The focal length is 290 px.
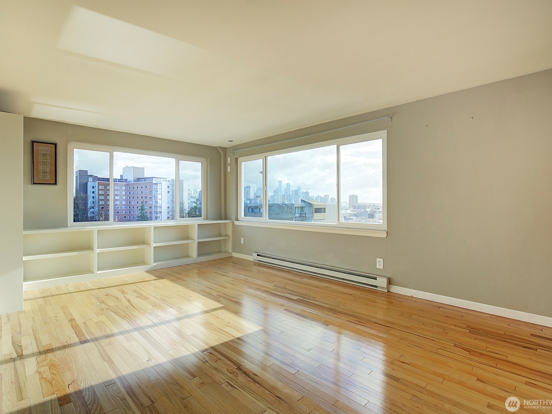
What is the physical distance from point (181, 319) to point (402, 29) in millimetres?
3261

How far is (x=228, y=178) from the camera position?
6579mm

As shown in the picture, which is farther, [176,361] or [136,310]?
[136,310]

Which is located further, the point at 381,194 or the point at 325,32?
the point at 381,194

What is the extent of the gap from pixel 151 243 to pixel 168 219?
2.67ft

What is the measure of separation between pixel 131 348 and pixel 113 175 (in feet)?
11.7

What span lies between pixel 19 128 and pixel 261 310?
11.1ft

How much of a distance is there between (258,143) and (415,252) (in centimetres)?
354

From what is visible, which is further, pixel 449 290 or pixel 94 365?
pixel 449 290

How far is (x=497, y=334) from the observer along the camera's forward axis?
109 inches

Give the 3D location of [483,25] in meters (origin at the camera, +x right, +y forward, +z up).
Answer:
(1.51, 2.20, 1.33)

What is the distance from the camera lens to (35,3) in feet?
5.89

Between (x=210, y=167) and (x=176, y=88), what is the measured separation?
3325 millimetres

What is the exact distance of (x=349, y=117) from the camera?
4383 mm

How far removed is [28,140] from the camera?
4.07m

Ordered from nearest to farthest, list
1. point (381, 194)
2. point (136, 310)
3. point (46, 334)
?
point (46, 334), point (136, 310), point (381, 194)

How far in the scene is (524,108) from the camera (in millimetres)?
3086

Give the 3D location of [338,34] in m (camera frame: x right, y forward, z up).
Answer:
(0.47, 2.23, 1.32)

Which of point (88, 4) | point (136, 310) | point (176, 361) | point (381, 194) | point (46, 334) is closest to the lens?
point (88, 4)

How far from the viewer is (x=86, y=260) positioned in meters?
4.61

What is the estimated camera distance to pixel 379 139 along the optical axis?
413 cm

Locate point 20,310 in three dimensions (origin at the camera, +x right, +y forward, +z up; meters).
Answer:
(-2.92, 3.09, -1.18)

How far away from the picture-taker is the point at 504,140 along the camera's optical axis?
320 cm
